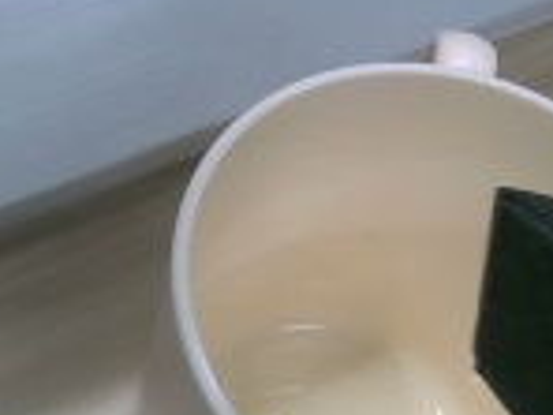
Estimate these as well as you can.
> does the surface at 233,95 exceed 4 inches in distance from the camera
Yes.
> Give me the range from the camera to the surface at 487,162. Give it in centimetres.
15.7 centimetres.
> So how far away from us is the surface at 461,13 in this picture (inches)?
10.5 inches.
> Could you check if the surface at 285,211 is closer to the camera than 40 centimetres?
Yes.
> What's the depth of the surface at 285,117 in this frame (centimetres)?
13.8 centimetres.
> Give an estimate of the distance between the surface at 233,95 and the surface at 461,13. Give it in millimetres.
83 millimetres.
